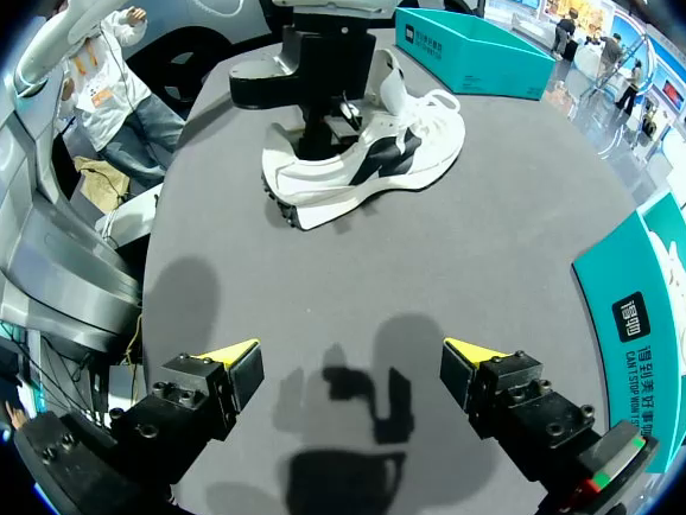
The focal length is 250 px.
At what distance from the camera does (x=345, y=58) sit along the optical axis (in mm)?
152

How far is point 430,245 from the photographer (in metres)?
0.280

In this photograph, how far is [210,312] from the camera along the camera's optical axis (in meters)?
0.270

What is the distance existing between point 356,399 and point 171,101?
2.621m

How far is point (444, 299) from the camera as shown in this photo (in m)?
0.251

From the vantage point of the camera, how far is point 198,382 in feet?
0.210

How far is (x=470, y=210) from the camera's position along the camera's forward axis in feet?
0.965

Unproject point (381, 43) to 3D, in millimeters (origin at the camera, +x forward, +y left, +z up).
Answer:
(585, -116, 688)

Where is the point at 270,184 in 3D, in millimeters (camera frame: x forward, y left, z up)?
(262, 81, 80)

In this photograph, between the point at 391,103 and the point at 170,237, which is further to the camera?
the point at 170,237

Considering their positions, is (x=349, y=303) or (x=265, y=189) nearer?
(x=349, y=303)

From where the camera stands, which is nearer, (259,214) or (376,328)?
(376,328)

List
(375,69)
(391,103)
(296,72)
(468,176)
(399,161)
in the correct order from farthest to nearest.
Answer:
1. (468,176)
2. (399,161)
3. (391,103)
4. (375,69)
5. (296,72)

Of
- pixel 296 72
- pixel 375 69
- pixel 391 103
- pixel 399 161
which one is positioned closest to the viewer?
pixel 296 72

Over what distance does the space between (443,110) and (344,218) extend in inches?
8.00

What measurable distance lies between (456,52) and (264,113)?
16.22 inches

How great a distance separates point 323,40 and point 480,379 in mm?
226

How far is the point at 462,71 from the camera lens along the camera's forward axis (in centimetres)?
36.5

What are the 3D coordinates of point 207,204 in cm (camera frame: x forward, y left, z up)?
(34.2, 21.0, 8.0)

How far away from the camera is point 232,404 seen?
0.077 meters

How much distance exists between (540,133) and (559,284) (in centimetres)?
34.5

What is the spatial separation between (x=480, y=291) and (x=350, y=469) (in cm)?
23.6

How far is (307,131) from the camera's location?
22.5cm
